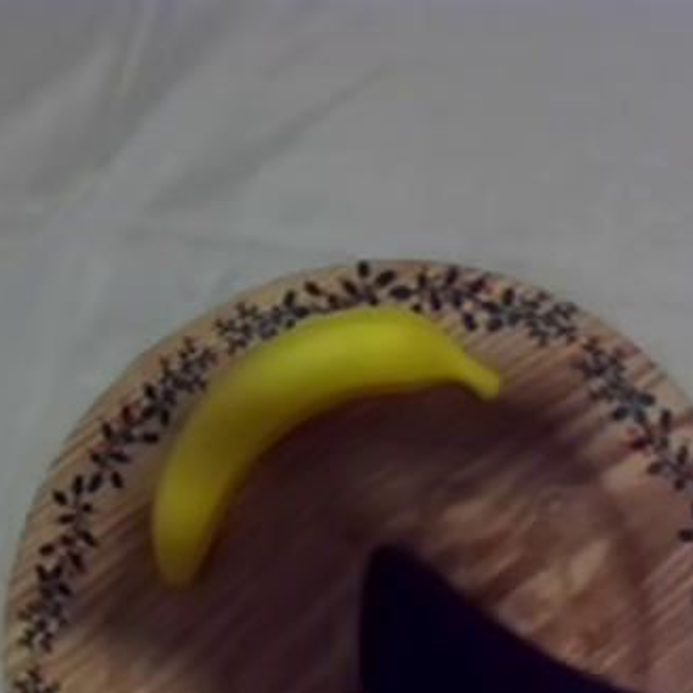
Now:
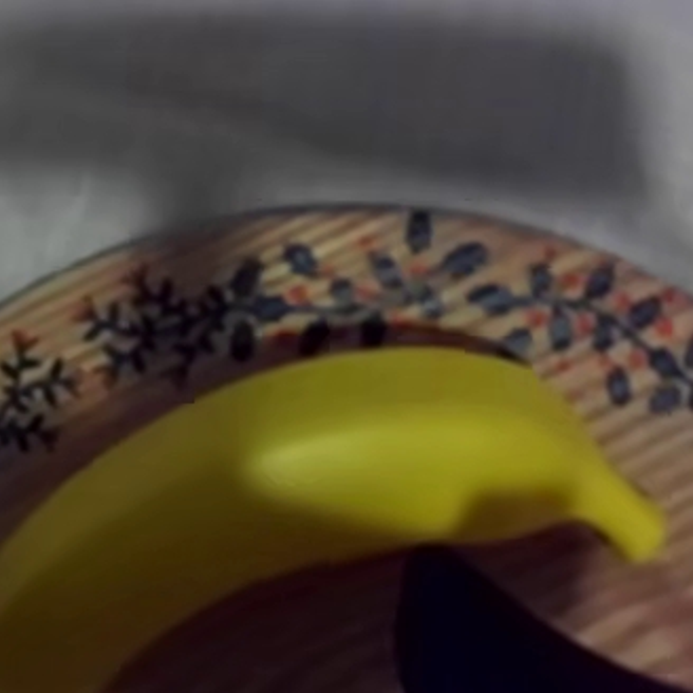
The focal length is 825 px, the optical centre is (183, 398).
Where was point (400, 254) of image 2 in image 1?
[356, 280]
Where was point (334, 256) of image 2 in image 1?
[328, 285]
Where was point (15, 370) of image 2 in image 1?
[186, 354]
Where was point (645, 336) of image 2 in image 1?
[479, 296]
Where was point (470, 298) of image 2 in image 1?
[390, 294]
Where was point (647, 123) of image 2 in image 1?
[474, 209]
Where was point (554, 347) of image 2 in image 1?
[433, 309]
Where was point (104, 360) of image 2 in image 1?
[227, 345]
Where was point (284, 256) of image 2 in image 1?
[305, 288]
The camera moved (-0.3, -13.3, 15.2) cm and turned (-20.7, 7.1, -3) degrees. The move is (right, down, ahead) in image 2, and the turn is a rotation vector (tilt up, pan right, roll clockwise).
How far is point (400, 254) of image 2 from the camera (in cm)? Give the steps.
Same point in image 1: (356, 280)
Lens distortion: too large to triangulate
Depth ≈ 14.5 cm
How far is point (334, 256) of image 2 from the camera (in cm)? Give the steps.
Same point in image 1: (328, 285)
Lens distortion: small
Corrected for the turn = (328, 285) rotated by (20.7, -7.1, 3) degrees = (249, -39)
Parallax in y = -39 − 256 = -295 px
Pixels from centre = -39 − 398 = -437 px
Depth = (focal length × move down − pixels from centre × move ahead) ÷ parallax = (825 × (-13.3) − (-437) × 15.2) ÷ (-295) = (-10972.5 − (-6642.4)) ÷ (-295) = -4330.1 ÷ (-295) = 14.7 cm
